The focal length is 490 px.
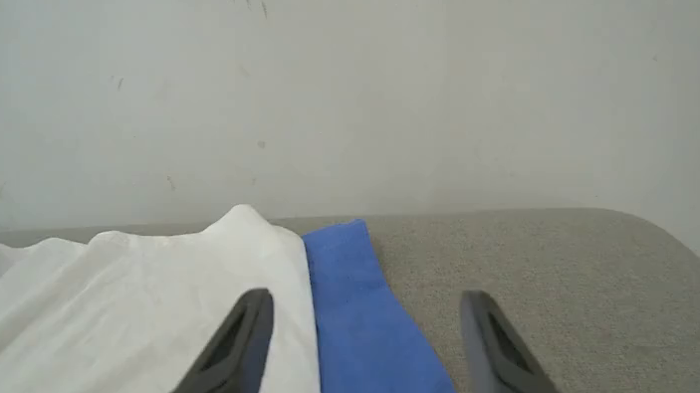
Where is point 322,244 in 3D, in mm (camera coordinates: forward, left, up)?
(400, 23, -39)

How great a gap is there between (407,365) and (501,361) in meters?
0.216

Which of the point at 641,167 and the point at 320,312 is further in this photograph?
the point at 641,167

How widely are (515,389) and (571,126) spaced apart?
22.85 inches

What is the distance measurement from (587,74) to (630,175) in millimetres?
154

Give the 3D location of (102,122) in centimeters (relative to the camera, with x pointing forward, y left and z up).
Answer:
(59.7, 29.3, 8.7)

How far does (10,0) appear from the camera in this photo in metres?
0.538

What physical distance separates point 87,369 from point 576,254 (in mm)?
389

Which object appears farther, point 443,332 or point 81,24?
point 81,24

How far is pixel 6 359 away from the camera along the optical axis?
307 millimetres

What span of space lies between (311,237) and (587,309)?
224mm

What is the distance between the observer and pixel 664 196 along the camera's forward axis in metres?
0.635

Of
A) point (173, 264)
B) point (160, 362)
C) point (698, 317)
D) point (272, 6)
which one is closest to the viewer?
point (160, 362)

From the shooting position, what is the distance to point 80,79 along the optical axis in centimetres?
57.5

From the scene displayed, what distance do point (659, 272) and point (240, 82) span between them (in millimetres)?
466

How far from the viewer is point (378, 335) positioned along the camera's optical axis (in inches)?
12.33

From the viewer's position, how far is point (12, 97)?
585 mm

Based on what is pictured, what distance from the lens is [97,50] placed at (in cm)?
56.0

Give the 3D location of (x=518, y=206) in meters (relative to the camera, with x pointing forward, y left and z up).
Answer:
(0.641, -0.221, -0.013)

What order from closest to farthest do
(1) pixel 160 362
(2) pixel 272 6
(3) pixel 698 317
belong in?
1. (1) pixel 160 362
2. (3) pixel 698 317
3. (2) pixel 272 6

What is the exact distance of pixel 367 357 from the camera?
11.63 inches

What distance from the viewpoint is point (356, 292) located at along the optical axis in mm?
354
